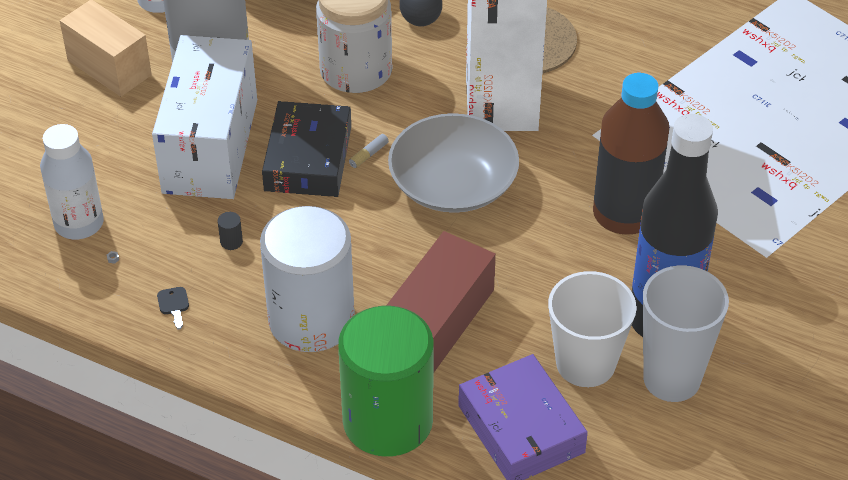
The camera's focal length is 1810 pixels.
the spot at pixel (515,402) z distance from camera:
1.46 m
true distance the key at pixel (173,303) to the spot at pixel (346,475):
1.00 m
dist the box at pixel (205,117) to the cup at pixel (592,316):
0.39 m
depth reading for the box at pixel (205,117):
1.61 m
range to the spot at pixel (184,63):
1.65 m
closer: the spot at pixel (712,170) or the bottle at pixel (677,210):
the bottle at pixel (677,210)
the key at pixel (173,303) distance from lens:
1.57 m
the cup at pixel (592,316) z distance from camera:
1.52 m
